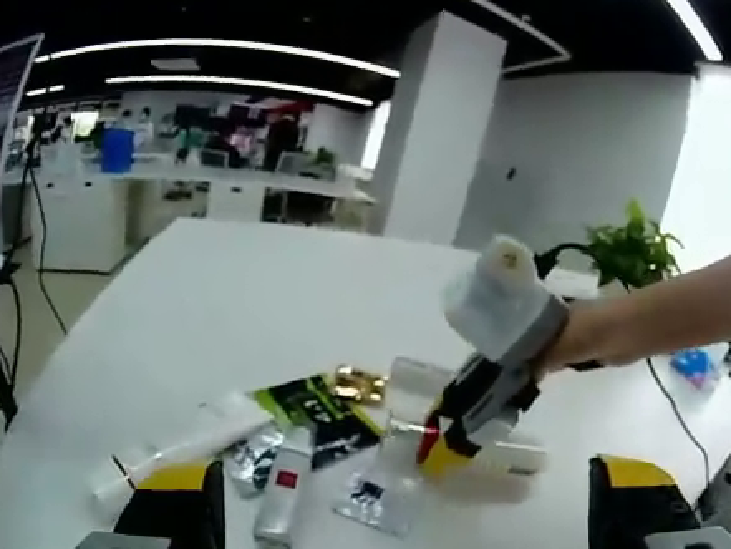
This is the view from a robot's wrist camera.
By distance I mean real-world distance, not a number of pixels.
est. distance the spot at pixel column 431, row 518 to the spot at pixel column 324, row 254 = 72.3 cm.
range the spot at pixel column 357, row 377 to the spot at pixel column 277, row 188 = 217.4 cm.
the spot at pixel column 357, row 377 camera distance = 41.1 cm.
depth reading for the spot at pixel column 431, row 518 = 23.2 cm.
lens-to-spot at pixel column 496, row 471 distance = 29.1 cm.
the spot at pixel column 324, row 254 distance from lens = 89.3 cm.
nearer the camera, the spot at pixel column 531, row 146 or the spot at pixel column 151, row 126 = The spot at pixel column 531, row 146.
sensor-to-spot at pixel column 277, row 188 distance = 236.6 cm.
